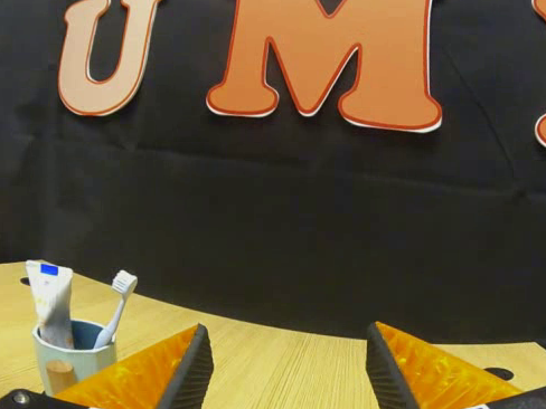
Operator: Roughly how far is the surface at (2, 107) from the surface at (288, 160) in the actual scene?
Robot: Roughly 80.6 cm.
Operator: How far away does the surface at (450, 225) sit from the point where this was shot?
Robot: About 57.5 cm from the camera.
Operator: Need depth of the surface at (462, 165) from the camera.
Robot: Depth: 55.0 cm.
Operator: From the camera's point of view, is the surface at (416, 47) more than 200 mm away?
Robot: yes
